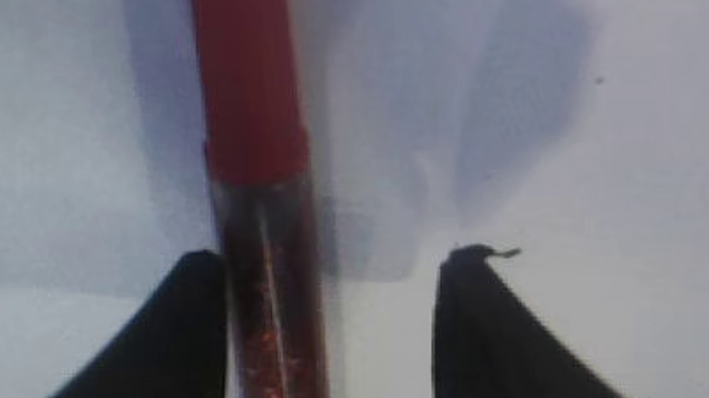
The off-center distance of the red glitter glue located at (x=255, y=218) from the gripper centerline is 1.0 cm to the left.
Per the wrist feed, pointing the jaws at the red glitter glue located at (x=255, y=218) needs a move up.
